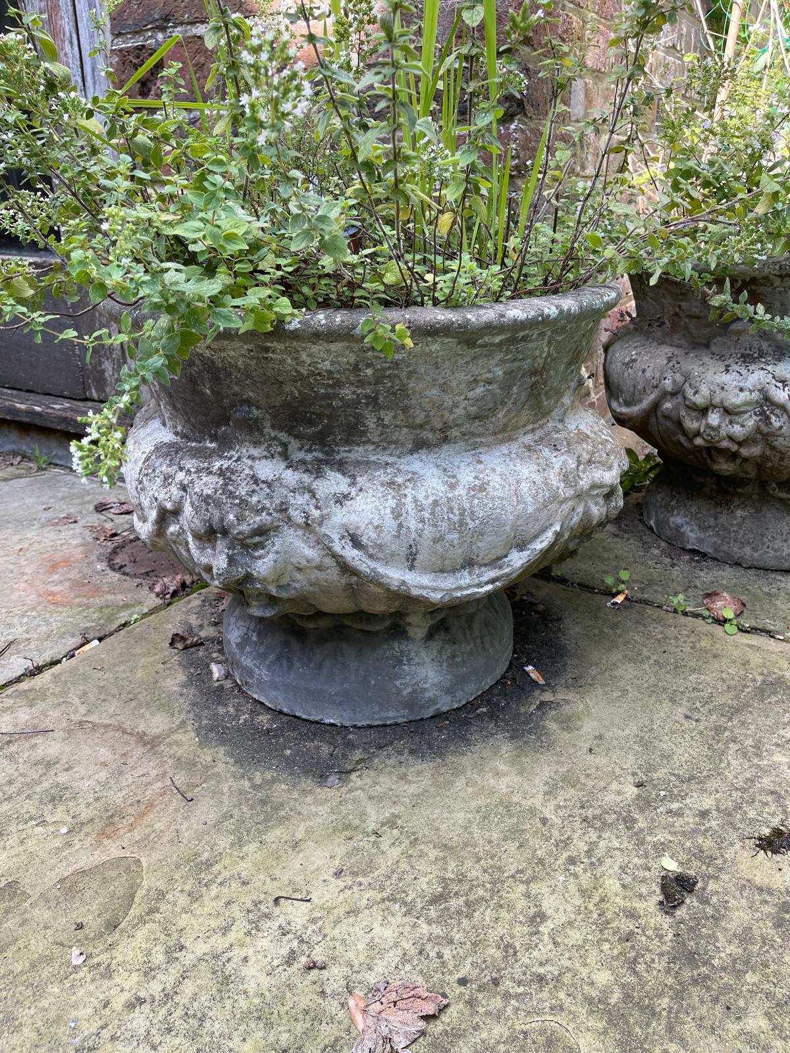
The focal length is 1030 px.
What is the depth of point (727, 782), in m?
0.981
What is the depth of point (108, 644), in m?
1.239
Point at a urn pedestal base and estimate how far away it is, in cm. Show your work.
Pixel: (371, 661)
Endpoints: (230, 667), (510, 654)
Size in pixels = √((510 - 230)² + (667 - 654)²) = 280 px
Physical size ≈ 29.4 cm
Depth = focal length · physical size / size in pixels = 1030 · 29.4 / 280 = 108.2 cm
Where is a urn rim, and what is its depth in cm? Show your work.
Pixel: (444, 315)
Endpoints: (115, 319), (621, 298)
Size in pixels = √((621 - 115)² + (319 - 298)²) = 506 px
Physical size ≈ 43.2 cm
Depth = focal length · physical size / size in pixels = 1030 · 43.2 / 506 = 87.9 cm
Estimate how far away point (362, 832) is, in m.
0.940
